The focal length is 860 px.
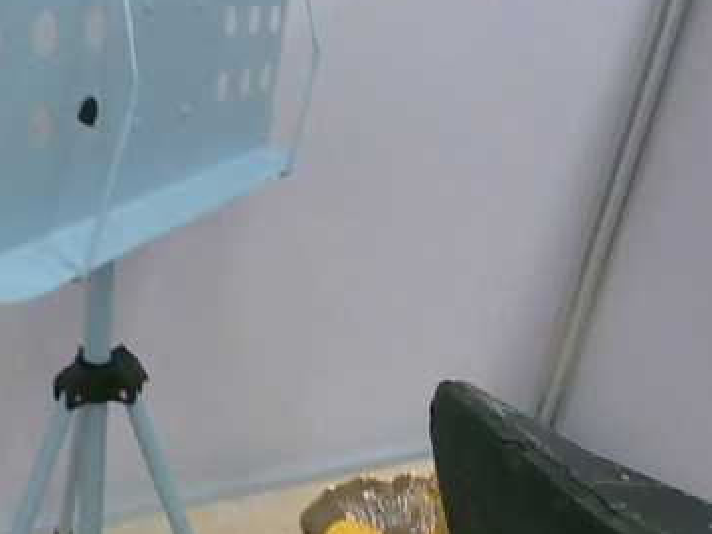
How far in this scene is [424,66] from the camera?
2.886ft

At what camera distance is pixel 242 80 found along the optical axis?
59.5 centimetres

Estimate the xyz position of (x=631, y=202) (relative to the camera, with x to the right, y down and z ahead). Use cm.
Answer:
(31.1, -7.4, 107.4)

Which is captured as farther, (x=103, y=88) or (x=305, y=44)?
(x=305, y=44)

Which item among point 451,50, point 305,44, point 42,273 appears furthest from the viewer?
point 451,50

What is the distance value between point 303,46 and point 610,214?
466 millimetres

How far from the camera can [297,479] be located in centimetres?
99.1

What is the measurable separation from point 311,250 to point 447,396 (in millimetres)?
754

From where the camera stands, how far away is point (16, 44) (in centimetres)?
34.4

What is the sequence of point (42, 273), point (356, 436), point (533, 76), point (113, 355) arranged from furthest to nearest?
point (356, 436)
point (533, 76)
point (113, 355)
point (42, 273)

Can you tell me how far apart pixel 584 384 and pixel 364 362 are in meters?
0.319

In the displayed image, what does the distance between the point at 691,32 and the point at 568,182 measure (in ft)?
0.643

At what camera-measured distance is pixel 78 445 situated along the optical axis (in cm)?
63.3

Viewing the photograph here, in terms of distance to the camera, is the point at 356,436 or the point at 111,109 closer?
the point at 111,109

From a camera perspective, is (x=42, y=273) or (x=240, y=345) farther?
(x=240, y=345)

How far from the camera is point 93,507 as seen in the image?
0.632 m

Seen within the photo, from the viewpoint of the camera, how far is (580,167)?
105.9 centimetres

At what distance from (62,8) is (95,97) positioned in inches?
2.19

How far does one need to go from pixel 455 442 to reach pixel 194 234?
0.697 m

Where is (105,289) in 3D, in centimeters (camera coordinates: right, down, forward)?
(-16.8, 1.5, 55.6)

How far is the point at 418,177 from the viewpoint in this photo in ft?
3.068

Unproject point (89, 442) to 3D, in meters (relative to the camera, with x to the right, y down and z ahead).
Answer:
(-0.195, 0.129, 0.604)

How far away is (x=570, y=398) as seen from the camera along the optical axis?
1180 millimetres
